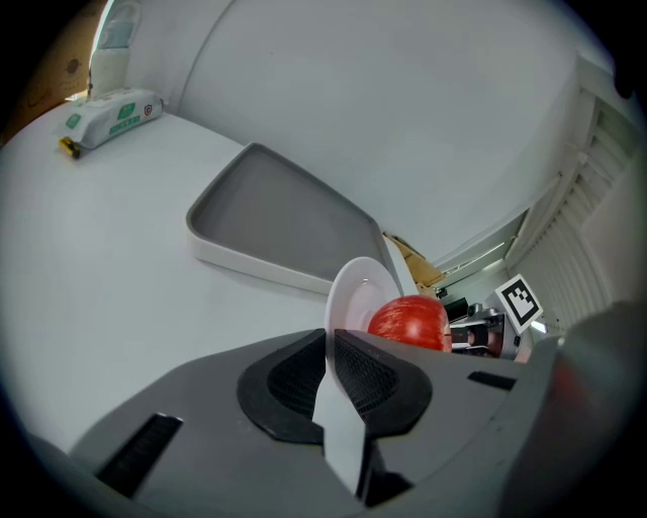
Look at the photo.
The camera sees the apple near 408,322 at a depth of 115 mm.
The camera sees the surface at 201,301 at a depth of 117 mm.
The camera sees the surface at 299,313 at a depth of 182 mm.
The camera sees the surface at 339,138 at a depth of 387 mm.
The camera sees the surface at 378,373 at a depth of 61 mm.
